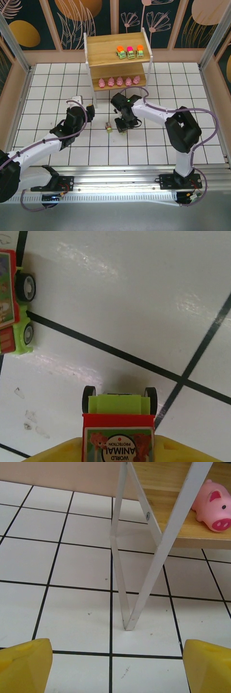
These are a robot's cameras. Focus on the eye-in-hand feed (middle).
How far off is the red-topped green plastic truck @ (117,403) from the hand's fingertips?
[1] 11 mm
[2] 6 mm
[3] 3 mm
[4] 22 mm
4
